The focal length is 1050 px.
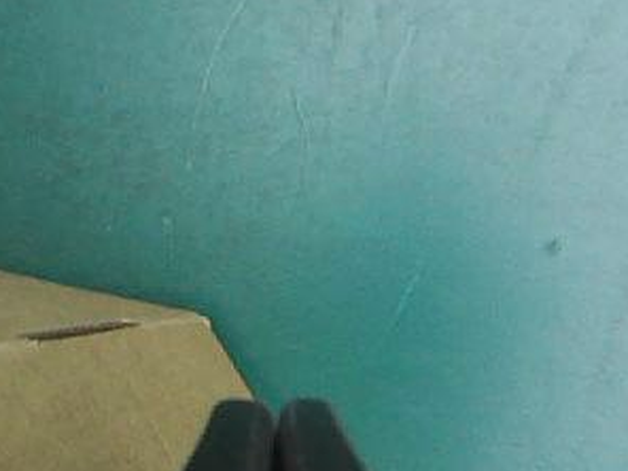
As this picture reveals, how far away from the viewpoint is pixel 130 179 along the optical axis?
281mm

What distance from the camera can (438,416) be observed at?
278 mm

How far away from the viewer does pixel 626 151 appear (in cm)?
26.9

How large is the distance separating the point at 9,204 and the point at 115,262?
0.03 metres

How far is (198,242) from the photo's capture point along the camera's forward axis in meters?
0.28

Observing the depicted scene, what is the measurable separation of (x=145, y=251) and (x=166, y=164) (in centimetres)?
2.4

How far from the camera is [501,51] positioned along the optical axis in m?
0.27

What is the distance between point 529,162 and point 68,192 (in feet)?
0.40

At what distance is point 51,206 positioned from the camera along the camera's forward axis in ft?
0.93

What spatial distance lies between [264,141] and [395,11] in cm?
4.8

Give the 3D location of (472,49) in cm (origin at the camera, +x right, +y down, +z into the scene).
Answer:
(4.1, -4.8, 27.1)

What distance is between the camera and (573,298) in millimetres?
273

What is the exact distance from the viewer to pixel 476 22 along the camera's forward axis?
270mm

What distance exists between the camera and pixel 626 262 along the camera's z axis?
27.1 centimetres

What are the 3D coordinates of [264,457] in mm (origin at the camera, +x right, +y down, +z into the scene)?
(-5, 22, 105)

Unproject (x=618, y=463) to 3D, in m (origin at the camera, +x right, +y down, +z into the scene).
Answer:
(0.077, 0.058, 0.274)

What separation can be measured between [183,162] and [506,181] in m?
0.09

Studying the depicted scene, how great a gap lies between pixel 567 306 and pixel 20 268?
0.480 feet
